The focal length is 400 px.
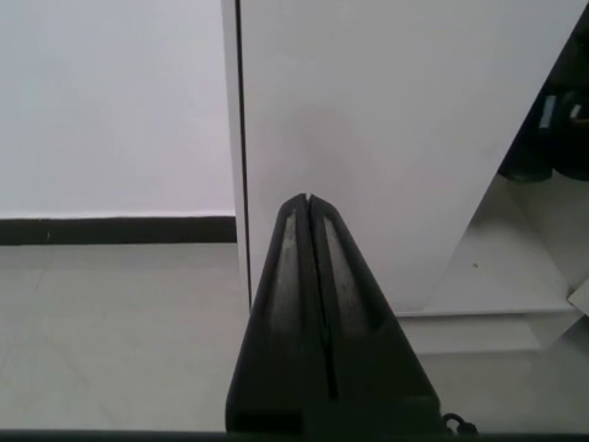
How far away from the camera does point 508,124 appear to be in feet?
0.909

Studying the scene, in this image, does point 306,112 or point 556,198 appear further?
point 556,198

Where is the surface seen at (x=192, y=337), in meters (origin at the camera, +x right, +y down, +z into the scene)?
(-0.138, 0.156, 0.527)

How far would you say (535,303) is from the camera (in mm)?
476

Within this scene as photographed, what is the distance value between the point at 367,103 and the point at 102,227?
472 millimetres

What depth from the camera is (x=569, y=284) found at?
49.2 cm

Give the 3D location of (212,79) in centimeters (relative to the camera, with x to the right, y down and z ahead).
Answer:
(-9.4, -16.2, 45.5)

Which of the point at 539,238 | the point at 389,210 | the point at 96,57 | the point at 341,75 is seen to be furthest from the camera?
the point at 539,238

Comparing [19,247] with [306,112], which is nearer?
[306,112]

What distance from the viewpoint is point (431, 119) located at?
0.269m

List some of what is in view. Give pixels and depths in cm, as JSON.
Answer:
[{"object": "closed door", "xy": [376, 123], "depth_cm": 26.7}]

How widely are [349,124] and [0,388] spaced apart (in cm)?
52.8

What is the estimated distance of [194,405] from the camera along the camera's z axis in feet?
1.555

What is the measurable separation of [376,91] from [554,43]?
104 mm

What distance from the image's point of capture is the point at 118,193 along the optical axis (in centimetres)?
55.2

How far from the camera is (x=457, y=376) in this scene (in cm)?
53.1

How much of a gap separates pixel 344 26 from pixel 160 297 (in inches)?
18.00

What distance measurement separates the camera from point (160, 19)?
408 millimetres
